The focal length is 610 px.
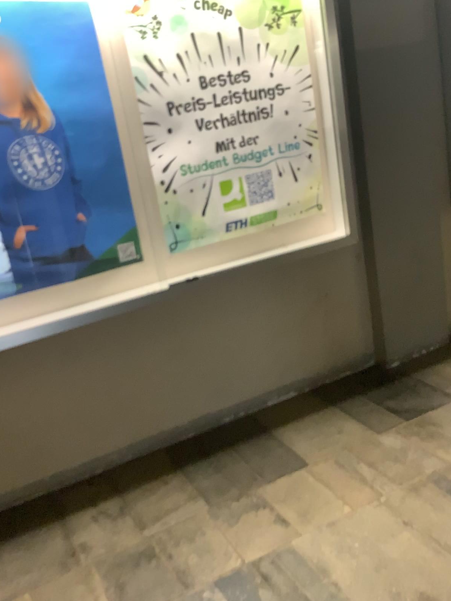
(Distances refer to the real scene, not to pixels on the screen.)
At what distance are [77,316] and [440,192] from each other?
80.9 inches

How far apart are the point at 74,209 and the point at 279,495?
4.56 ft

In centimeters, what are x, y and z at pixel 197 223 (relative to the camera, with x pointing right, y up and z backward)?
(-13, 34, -270)

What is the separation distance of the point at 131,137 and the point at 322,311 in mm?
1316

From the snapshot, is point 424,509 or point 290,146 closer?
point 424,509

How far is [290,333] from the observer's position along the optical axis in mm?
3094

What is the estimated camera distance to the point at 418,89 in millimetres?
3044

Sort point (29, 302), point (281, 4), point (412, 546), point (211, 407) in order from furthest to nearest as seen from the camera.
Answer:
point (211, 407) > point (281, 4) > point (29, 302) > point (412, 546)

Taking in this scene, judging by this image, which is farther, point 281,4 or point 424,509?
point 281,4

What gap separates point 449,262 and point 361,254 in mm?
573

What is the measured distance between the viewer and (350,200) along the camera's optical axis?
3.00m

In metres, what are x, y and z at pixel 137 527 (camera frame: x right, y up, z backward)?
(-0.34, -0.86, -2.37)

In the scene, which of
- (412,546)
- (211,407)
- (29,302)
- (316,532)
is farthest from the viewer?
(211,407)

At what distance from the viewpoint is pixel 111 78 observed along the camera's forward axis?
241 cm

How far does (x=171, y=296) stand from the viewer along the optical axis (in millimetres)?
2741

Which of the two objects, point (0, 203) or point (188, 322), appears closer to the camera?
point (0, 203)

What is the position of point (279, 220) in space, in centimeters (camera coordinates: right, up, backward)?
(25, 38, -288)

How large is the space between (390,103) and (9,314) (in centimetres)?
203

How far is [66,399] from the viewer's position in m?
2.65

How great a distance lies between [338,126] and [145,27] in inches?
39.7

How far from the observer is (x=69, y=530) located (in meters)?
2.43

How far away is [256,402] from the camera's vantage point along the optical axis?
309cm

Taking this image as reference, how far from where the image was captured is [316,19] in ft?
8.81
